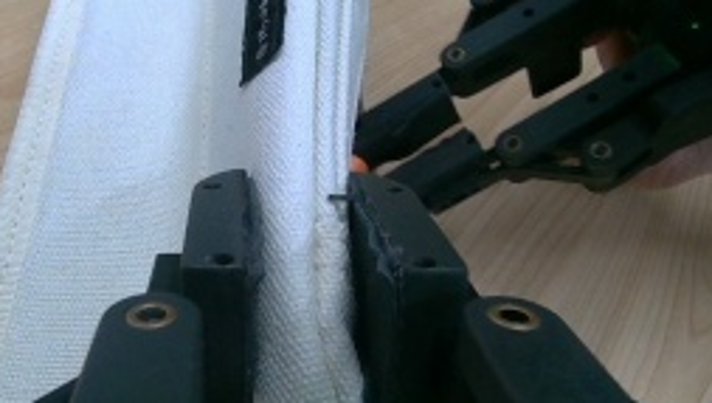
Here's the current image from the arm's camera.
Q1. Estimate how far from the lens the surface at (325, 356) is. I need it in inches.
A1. From where the picture was taken, the surface at (325, 356) is about 4 inches away.

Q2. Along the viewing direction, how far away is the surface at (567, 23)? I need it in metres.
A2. The depth of the surface at (567, 23) is 0.20 metres.

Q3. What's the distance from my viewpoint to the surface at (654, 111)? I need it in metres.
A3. The camera is separated from the surface at (654, 111) by 0.17 metres.

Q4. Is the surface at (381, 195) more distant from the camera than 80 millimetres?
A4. Yes.

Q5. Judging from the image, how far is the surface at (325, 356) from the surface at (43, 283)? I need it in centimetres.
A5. A straight line from the surface at (325, 356) to the surface at (43, 283) would be 10 centimetres long.

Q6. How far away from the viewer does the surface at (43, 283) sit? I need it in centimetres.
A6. The distance from the camera to the surface at (43, 283) is 15 centimetres.

